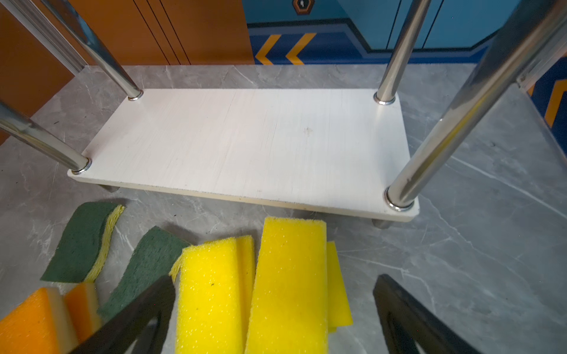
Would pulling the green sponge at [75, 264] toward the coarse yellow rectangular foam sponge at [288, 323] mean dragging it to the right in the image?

yes

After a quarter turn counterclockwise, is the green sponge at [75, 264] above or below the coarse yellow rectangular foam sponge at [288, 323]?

below

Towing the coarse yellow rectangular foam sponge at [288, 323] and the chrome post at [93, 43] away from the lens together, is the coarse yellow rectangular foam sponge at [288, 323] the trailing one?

yes

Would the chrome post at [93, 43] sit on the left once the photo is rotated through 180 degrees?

no

